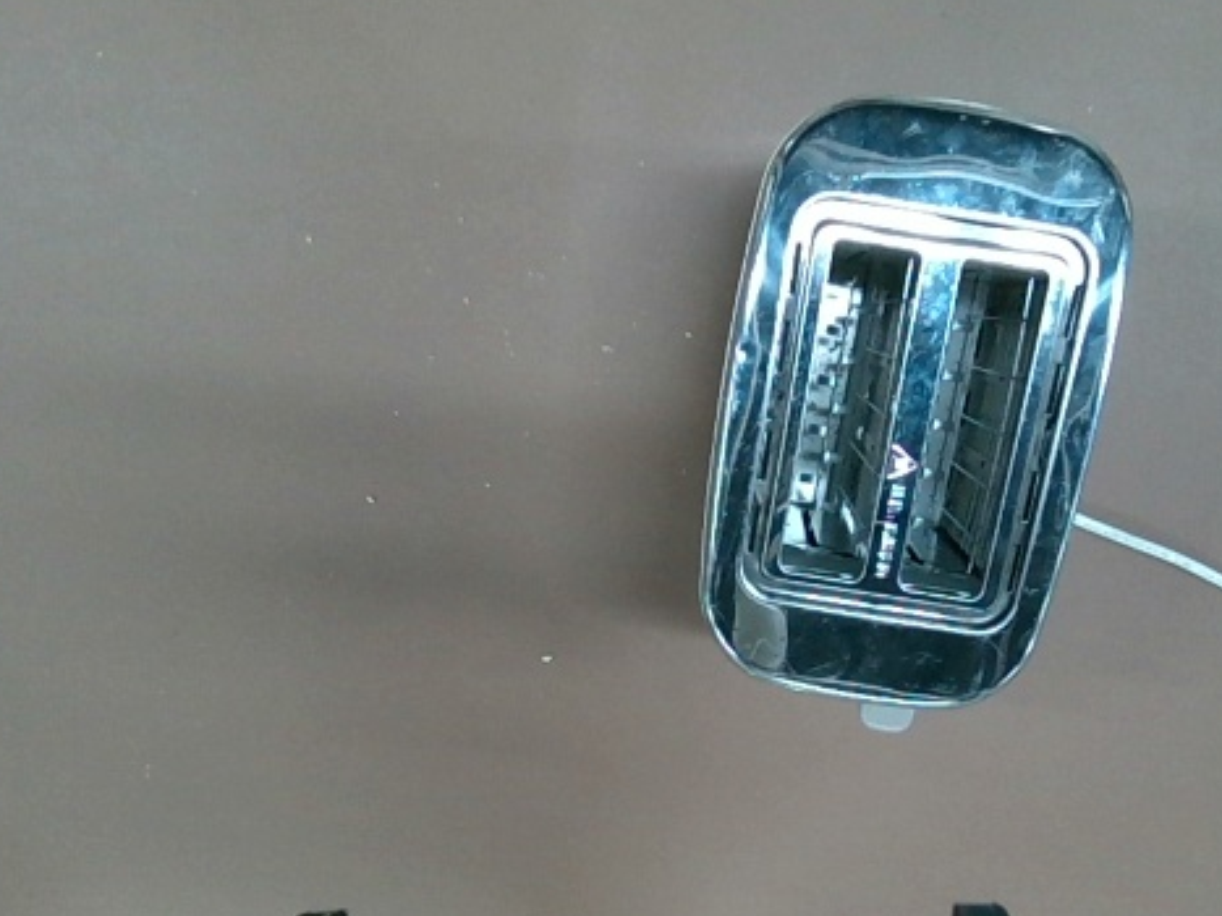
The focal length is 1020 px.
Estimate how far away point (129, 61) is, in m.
0.559
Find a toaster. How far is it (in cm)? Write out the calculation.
Location: (919, 435)
Edges: (867, 705), (957, 102)
Span in the image = sqrt((957 - 867)^2 + (705 - 102)^2) = 610 px
True span ≈ 24.9 cm
Depth = focal length * true span / span in the image = 1020 * 24.9 / 610 = 41.6 cm
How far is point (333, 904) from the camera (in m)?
0.686
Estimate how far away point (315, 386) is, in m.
0.599
